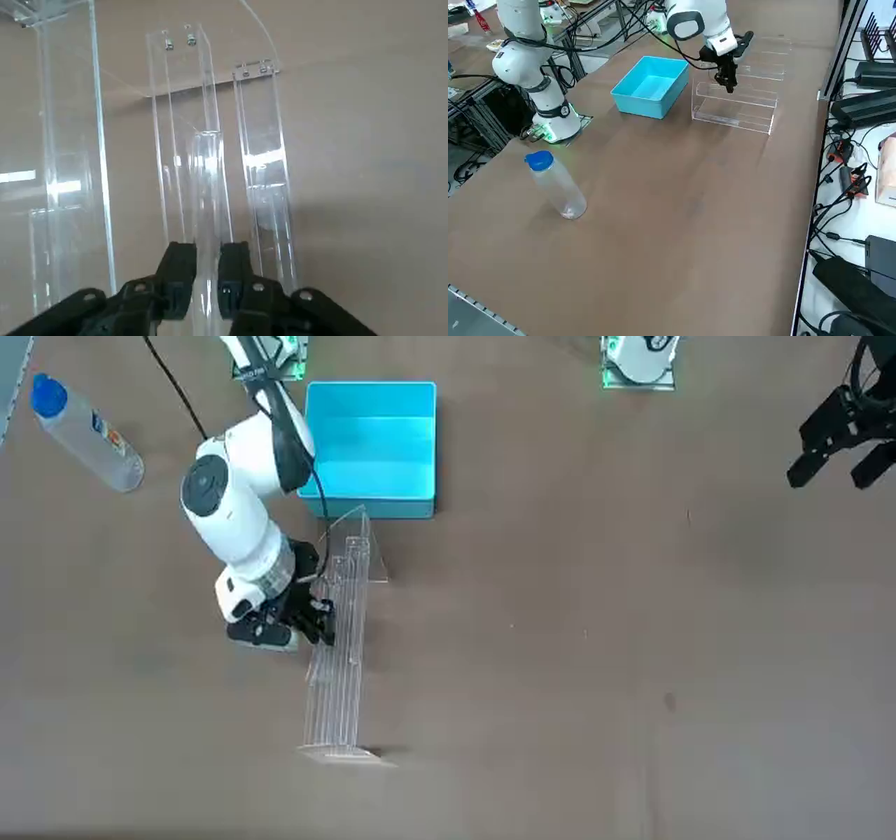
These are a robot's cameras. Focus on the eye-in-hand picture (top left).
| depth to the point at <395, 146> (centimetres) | 26.6 |
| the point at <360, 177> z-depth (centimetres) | 27.2 |
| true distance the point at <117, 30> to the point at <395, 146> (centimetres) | 34.8 |
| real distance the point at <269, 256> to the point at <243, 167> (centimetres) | 9.9 |
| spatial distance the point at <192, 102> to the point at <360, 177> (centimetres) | 19.8 |
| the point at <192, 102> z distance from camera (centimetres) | 31.1 |
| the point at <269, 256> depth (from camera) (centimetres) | 28.8 |
